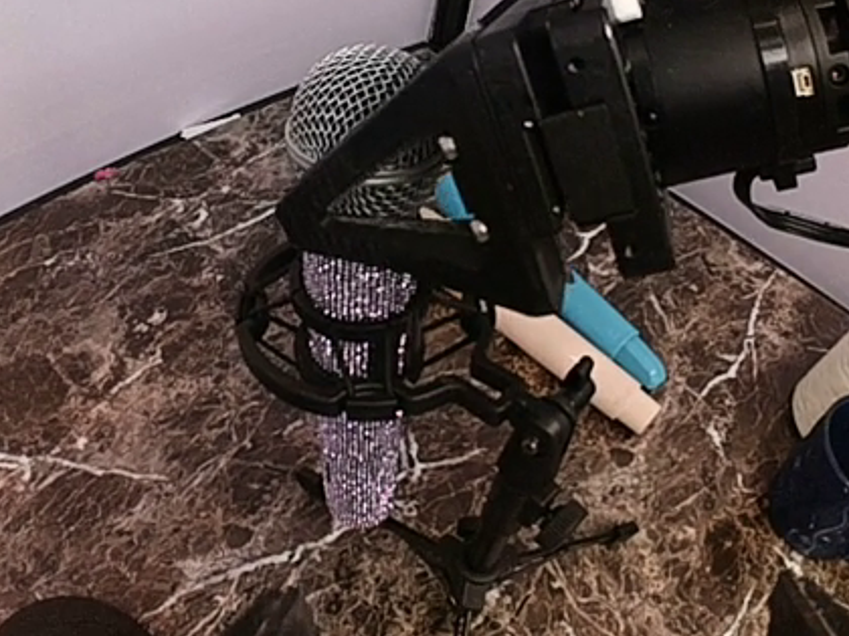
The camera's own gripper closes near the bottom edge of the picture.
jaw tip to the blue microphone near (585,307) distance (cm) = 40.6
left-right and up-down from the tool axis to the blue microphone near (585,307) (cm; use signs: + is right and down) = (3.9, 14.6)
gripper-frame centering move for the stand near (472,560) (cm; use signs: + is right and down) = (-2.7, 15.8)
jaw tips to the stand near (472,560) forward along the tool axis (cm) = 15.1
